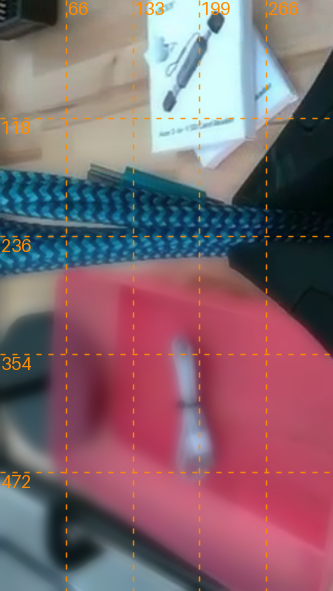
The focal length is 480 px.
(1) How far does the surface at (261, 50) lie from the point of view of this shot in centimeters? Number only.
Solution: 32.6
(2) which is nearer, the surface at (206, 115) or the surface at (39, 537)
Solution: surface at (206, 115)
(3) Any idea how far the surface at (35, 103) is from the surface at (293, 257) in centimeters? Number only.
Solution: 50.8
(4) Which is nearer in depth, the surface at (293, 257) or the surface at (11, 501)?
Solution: surface at (293, 257)
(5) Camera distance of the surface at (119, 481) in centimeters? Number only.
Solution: 42.9
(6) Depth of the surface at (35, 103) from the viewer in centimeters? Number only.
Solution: 51.0
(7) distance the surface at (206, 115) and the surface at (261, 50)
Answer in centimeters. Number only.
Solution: 5.7
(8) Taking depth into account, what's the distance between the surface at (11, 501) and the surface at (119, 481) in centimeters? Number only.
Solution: 209.8
